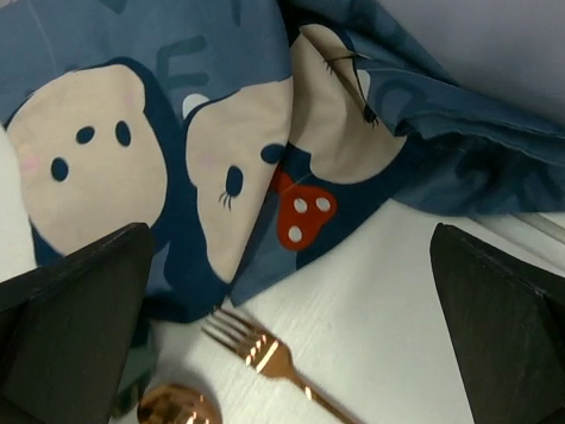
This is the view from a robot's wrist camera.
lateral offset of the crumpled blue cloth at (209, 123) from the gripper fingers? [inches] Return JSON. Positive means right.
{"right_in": -1.9}
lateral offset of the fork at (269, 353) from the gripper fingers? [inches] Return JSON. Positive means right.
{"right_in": -0.5}
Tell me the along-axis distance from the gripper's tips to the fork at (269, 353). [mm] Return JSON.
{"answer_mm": 23}
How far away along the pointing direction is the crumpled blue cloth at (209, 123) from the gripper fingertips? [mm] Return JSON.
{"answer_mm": 126}
